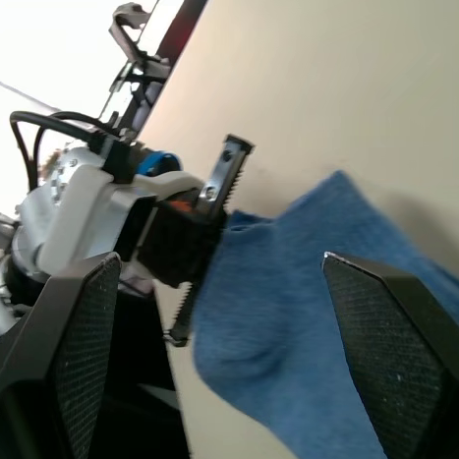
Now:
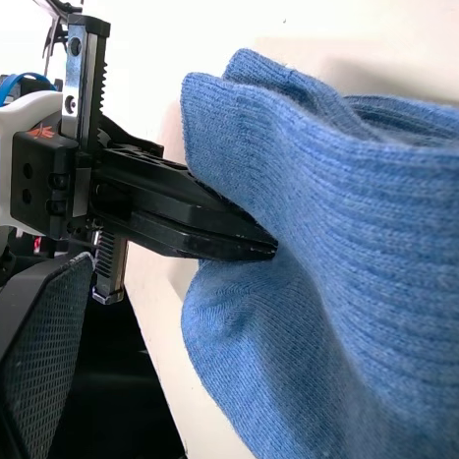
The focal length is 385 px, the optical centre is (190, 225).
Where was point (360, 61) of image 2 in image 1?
[434, 218]
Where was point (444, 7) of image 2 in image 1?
out of view
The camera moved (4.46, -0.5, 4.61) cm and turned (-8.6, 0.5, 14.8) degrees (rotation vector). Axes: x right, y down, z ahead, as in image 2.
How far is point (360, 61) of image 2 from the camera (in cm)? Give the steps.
Same point in image 1: (434, 218)
Lens distortion: small
Without the rotation = (434, 218) rotated by (8.6, -0.5, -14.8) degrees = (418, 97)
Shift in x = 418 − 360 = 58 px
Pixels from centre = 418 − 190 = 228 px
Depth = (focal length × move right − pixels from centre × move ahead) ÷ shift = (385 × 4.46 − 228 × 4.61) ÷ 58 = (1717.1 − 1051.08) ÷ 58 = 666.02 ÷ 58 = 11.5 cm
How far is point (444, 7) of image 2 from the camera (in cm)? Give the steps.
Same point in image 1: out of view, so can't triangulate
Estimated depth ≈ 8.9 cm
